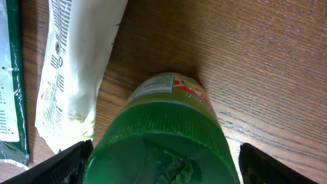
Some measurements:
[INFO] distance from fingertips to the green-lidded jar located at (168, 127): 1.7 inches
